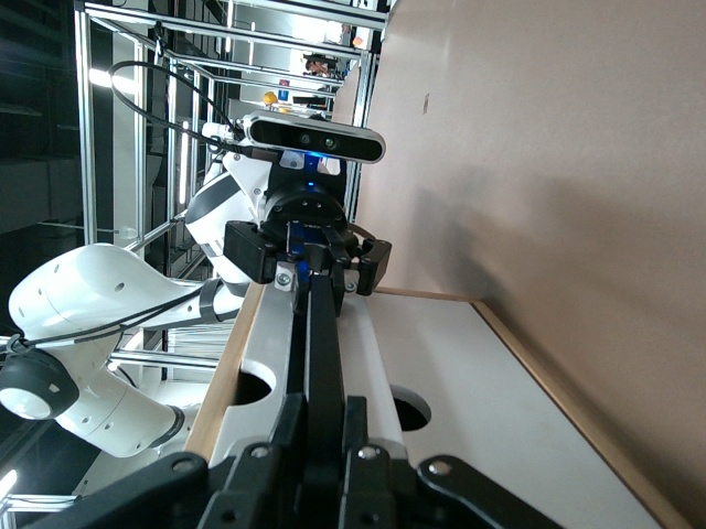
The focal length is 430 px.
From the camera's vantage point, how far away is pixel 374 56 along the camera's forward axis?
60.72 inches

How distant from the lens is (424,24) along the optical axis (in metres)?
0.731

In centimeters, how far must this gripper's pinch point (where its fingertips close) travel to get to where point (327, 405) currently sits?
2.1

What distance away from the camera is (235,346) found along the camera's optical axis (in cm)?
24.2

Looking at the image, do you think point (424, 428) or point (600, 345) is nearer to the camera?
point (424, 428)

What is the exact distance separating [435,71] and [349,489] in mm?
636

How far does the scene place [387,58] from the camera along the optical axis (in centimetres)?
107.3

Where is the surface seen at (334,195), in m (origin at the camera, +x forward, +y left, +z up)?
(0.324, 0.016, 0.054)

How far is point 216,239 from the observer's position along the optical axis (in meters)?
0.455

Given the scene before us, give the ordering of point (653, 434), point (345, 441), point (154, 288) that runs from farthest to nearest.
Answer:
point (154, 288)
point (653, 434)
point (345, 441)

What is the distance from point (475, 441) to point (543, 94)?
259 mm

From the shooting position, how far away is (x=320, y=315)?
8.14 inches

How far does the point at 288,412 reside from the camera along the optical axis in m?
0.144

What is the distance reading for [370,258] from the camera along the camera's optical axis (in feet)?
0.981

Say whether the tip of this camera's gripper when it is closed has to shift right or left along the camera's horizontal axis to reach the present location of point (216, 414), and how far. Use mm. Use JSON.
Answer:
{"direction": "left", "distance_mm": 51}

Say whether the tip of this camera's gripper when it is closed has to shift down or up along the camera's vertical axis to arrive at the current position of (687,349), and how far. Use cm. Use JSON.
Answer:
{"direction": "up", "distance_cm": 2.4}

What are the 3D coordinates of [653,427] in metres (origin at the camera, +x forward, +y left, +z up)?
(0.193, -0.136, -0.074)

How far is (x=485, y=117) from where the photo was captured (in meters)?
0.421

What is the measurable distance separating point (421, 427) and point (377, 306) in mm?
134

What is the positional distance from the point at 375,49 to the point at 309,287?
1.505 m

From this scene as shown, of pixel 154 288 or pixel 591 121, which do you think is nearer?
pixel 591 121

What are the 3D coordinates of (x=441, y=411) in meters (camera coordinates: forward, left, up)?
(0.216, -0.044, -0.074)

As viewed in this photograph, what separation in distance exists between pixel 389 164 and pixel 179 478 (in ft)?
2.784

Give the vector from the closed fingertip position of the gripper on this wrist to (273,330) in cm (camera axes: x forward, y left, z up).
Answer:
(8.7, 3.8, 2.2)

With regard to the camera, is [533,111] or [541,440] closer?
[541,440]

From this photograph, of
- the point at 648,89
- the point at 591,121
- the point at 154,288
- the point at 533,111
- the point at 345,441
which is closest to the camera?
the point at 345,441

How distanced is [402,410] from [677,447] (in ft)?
0.406
